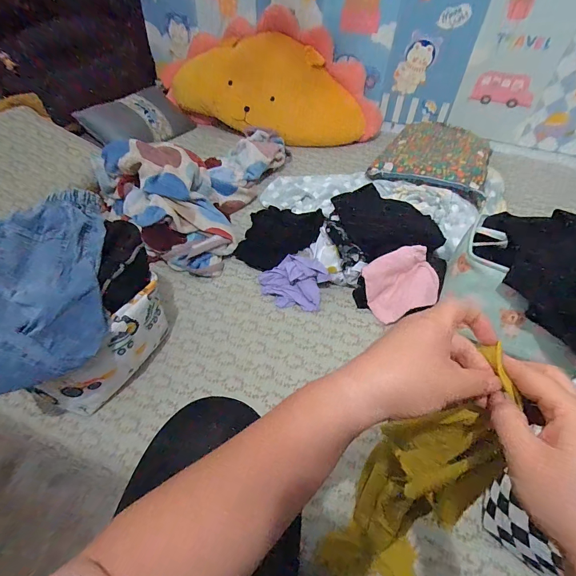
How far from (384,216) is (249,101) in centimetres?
95.2

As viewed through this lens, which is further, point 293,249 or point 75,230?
point 293,249

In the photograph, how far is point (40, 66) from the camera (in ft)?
4.310

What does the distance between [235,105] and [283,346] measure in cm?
122.7

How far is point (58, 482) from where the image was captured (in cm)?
69.1

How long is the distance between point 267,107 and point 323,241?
905 mm

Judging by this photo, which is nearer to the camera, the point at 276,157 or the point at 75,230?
the point at 75,230

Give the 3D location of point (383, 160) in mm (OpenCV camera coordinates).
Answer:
(353, -471, 1257)

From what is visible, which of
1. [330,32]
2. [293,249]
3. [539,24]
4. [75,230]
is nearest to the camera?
[75,230]

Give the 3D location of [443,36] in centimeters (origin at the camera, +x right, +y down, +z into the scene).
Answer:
(64.0, -103.8, 140.5)

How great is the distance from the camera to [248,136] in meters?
1.496

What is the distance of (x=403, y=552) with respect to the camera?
590 mm

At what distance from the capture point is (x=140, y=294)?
738mm

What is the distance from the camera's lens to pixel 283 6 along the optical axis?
151.0cm

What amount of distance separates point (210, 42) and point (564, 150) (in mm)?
1761

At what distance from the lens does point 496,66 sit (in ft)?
4.622

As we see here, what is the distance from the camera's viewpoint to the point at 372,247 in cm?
96.8

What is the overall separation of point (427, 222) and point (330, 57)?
1.019 meters

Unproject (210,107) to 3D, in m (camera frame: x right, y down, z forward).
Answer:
(-0.363, -0.842, 1.585)

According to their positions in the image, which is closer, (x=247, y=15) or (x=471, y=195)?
(x=471, y=195)

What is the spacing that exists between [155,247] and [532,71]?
1617 millimetres

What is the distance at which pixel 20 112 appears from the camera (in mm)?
1108

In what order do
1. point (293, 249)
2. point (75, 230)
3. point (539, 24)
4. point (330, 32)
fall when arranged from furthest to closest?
1. point (330, 32)
2. point (539, 24)
3. point (293, 249)
4. point (75, 230)
